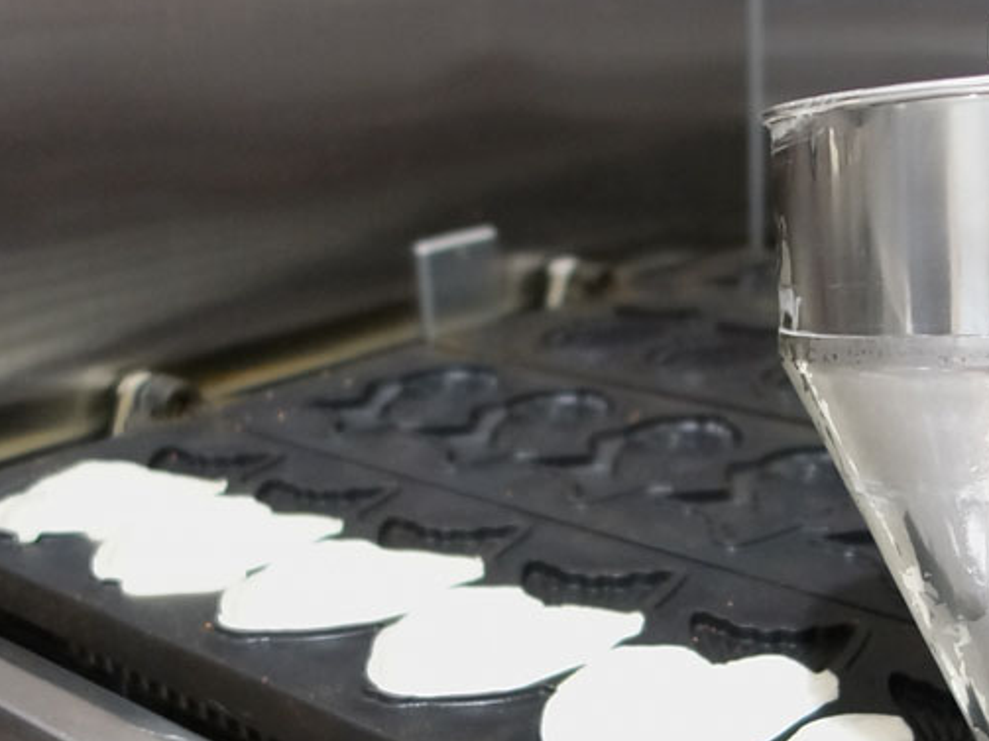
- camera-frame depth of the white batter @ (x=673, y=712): 753 mm
